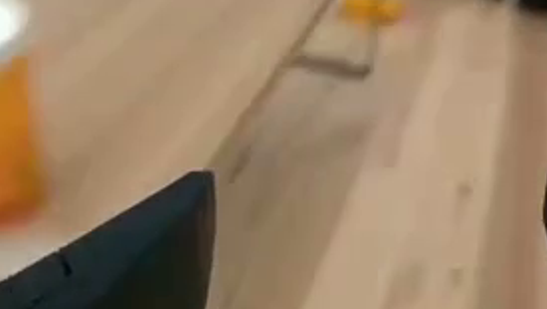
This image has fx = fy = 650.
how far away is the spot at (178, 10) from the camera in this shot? The depth is 33.3 cm.
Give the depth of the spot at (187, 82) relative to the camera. The depth is 28.5 cm.
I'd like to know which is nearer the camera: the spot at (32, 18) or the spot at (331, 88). Going with the spot at (32, 18).
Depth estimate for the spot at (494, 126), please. It's about 51.0 cm away.
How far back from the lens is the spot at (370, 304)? 38.0 cm.
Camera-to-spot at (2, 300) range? About 6.7 cm from the camera.
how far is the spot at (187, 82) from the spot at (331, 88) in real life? Roughly 27.0 cm in a straight line.
